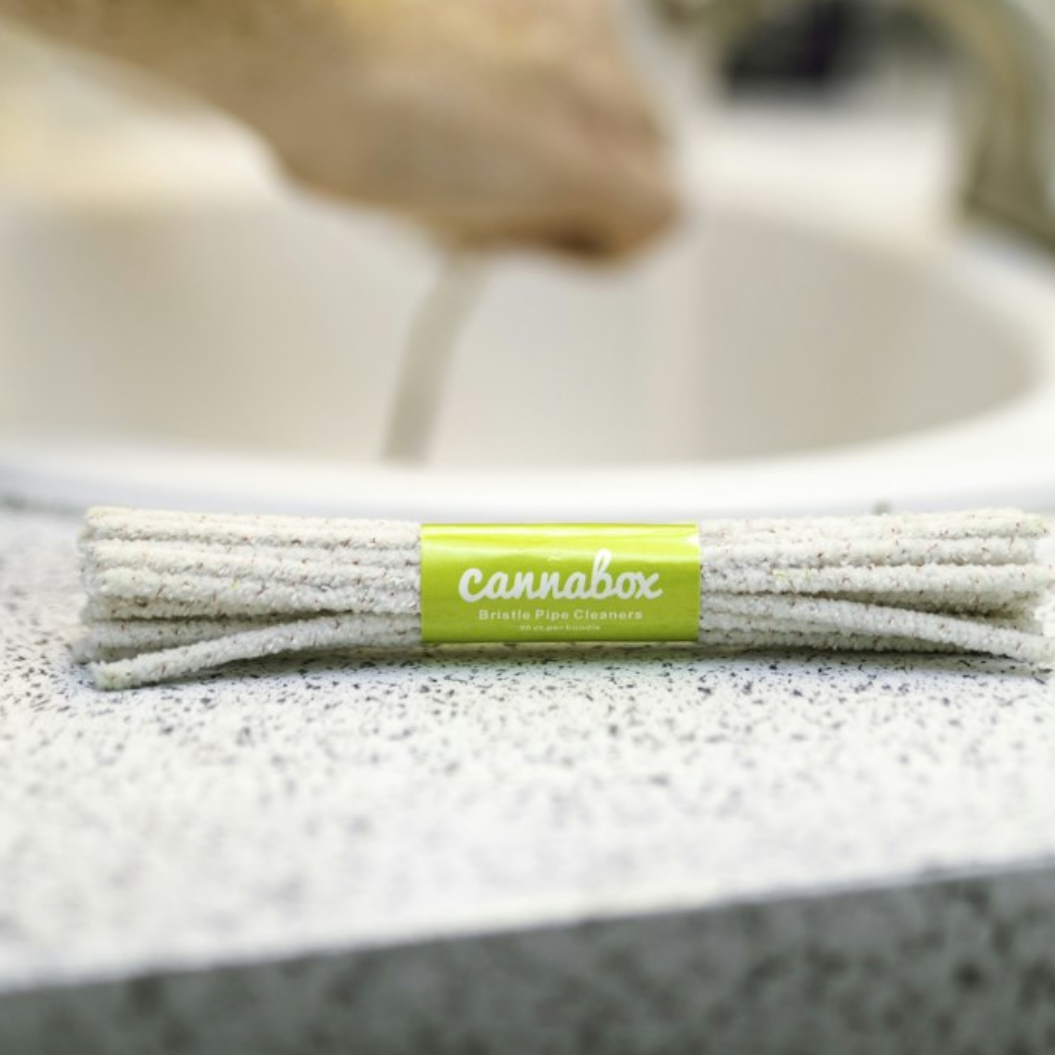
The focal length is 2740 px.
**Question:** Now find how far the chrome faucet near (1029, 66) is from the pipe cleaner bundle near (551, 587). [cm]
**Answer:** Straight line: 29.4 centimetres.

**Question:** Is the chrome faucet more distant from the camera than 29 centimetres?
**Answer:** Yep.

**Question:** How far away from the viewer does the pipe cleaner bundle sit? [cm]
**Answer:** Roughly 47.1 centimetres.

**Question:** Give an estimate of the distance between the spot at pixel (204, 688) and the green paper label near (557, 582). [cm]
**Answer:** Around 6.4 centimetres.

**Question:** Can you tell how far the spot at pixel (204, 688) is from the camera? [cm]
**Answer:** The camera is 47.3 centimetres from the spot at pixel (204, 688).

